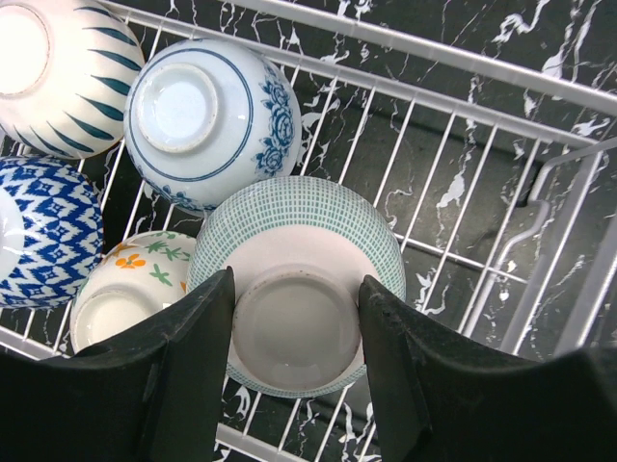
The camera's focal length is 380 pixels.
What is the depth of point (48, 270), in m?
0.24
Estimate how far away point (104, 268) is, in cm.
22.5
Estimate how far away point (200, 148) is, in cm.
20.4
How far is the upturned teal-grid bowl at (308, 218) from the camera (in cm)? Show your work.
Real span ≈ 9.8 cm
Edge pixels: (251, 184), (349, 384)
Apparent span = sqrt((349 - 251)^2 + (384 - 184)^2) = 223 px
Distance = focal length * real span / apparent span = 380 * 9.8 / 223 = 16.7 cm
